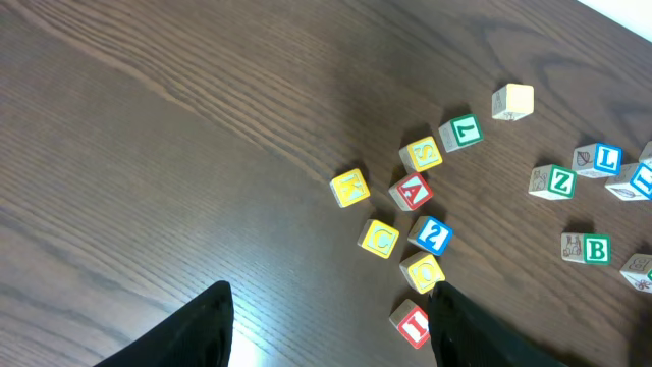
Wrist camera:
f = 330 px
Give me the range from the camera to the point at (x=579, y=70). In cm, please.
39.5 cm
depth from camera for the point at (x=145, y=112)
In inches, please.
13.8 in
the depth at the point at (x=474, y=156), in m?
0.374 m
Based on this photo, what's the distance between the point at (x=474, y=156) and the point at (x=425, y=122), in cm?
6.8 cm
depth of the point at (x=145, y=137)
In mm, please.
348 mm
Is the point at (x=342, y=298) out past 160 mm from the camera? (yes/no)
yes
